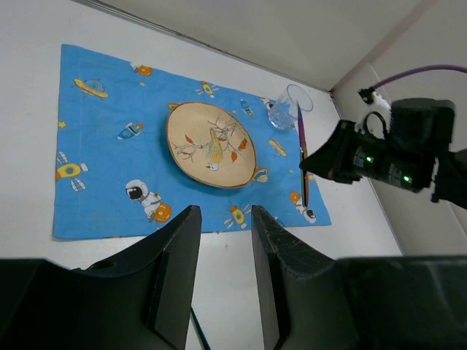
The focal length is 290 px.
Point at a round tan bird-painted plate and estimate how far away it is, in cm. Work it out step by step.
Position in the image: (211, 147)
Opposite edges: (167, 130), (256, 160)
Apparent size = √((256 − 167)² + (160 − 130)²) = 94 px
Actual size ≈ 19.3 cm
Depth = focal length × actual size / apparent size = 290 × 19.3 / 94 = 59.5 cm
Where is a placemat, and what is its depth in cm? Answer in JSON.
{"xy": [117, 101], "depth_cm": 50.7}
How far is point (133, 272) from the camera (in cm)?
6.2
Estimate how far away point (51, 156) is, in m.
0.403
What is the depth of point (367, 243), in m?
0.718
